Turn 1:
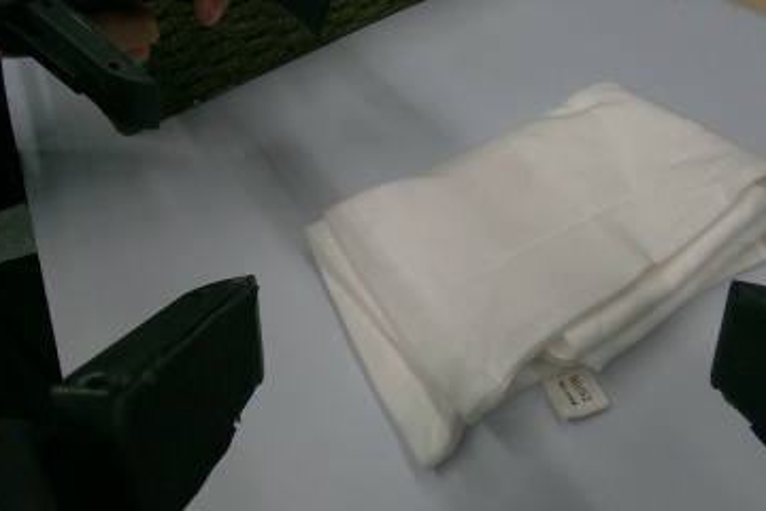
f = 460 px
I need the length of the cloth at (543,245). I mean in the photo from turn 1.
20.4 centimeters
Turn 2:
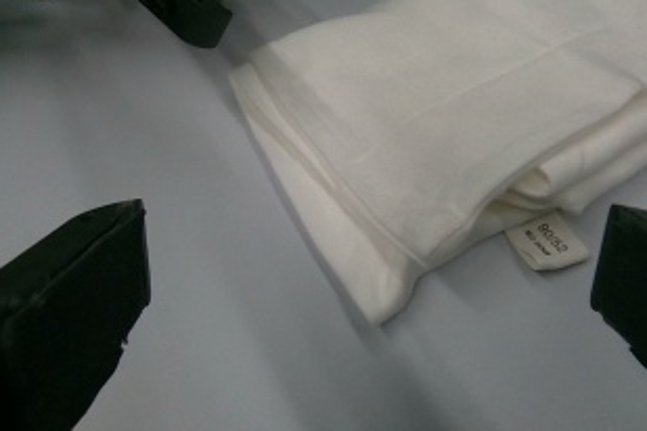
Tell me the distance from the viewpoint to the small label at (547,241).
16.3 centimeters
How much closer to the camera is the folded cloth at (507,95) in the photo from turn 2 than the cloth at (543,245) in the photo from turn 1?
4.2 centimeters
